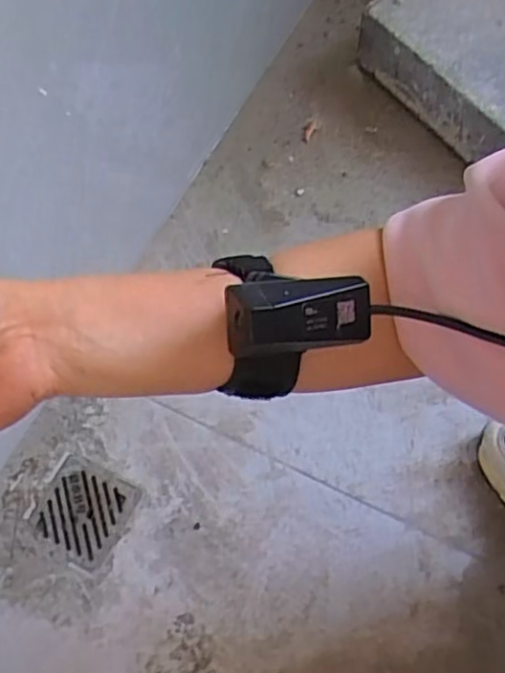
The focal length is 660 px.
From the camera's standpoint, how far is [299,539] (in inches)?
27.48

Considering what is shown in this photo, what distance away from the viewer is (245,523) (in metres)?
0.709

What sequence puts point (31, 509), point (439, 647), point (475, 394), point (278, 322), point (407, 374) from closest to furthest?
1. point (278, 322)
2. point (475, 394)
3. point (407, 374)
4. point (439, 647)
5. point (31, 509)

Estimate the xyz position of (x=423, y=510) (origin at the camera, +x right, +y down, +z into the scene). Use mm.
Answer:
(185, 188, 702)

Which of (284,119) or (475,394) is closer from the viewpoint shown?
(475,394)

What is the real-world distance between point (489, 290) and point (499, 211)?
1.49 inches

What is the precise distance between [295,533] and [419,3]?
68.8 centimetres

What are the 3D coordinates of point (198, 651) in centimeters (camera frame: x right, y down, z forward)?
(-5.3, 31.5, 66.1)

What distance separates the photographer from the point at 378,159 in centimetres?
89.8

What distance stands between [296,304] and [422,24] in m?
0.704

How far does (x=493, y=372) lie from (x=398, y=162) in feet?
2.042

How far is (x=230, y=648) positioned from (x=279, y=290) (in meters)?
0.494

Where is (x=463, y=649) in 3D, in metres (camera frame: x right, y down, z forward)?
(0.213, 0.316, 0.650)

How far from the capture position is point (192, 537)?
0.704 m

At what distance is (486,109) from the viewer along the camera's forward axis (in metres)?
0.793

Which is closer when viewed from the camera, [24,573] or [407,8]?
[24,573]

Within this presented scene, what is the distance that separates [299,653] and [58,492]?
306 mm

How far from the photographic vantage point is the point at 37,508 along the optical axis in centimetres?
72.5

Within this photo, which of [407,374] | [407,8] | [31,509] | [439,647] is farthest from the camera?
[407,8]

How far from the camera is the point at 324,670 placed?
2.130 feet

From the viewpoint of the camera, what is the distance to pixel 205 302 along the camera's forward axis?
32.9cm

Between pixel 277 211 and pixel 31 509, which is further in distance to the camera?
pixel 277 211

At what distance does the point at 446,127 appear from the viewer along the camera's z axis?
867 millimetres
